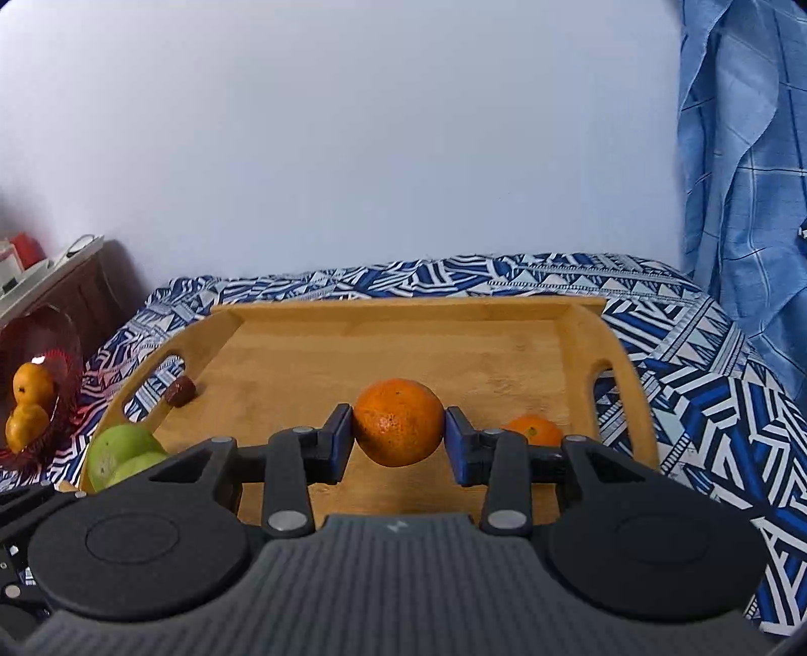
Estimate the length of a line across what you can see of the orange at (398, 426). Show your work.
Physical size ≈ 3.3 cm
Edges: (398, 378), (398, 467)
Apparent size = 467 - 378 = 89 px
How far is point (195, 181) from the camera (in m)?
0.480
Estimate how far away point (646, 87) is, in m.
0.327
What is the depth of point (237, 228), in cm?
51.9
